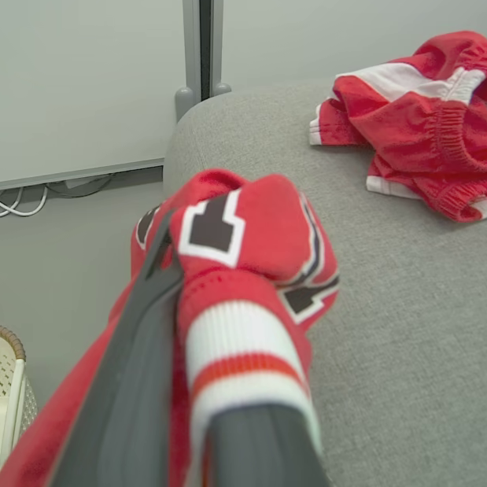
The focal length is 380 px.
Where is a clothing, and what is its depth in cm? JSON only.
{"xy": [464, 118], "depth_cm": 22.3}
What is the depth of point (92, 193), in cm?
91.4
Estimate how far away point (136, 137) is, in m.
0.830
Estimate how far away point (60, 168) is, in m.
0.838
